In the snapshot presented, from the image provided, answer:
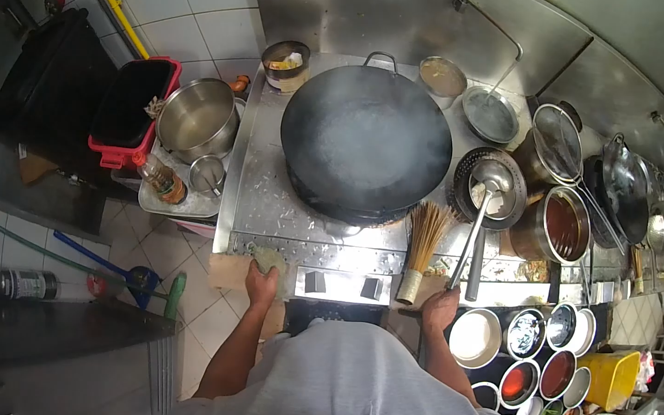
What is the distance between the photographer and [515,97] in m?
0.944

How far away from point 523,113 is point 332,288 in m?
1.026

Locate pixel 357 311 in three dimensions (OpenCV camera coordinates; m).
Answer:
(0.123, 0.519, 1.351)

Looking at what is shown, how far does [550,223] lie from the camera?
1949 mm

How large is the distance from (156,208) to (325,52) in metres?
0.807

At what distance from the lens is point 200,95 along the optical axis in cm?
79.0

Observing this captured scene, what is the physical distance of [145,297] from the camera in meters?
1.295

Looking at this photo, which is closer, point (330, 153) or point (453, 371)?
point (453, 371)

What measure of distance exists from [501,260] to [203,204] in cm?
96.9

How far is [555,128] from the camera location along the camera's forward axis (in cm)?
67.3

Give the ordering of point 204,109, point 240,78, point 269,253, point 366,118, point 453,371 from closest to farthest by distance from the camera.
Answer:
1. point 453,371
2. point 269,253
3. point 366,118
4. point 204,109
5. point 240,78

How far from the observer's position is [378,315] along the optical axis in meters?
1.380

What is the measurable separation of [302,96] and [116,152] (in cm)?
74.0

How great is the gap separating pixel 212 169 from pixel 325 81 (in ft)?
1.428

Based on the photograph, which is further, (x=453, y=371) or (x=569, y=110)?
(x=569, y=110)

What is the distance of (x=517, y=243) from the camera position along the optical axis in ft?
2.545

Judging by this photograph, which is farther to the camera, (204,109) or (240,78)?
(240,78)

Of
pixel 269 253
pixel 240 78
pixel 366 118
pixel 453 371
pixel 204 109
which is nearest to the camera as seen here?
pixel 453 371

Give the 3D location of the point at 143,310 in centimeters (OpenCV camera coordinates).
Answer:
(-106.7, 56.9, 126.7)

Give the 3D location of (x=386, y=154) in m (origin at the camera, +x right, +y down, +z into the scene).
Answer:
(0.145, -0.144, 0.751)

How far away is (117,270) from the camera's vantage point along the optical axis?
130.5 centimetres

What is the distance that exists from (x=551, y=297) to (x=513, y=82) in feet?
2.860

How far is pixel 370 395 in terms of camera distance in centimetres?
26.1
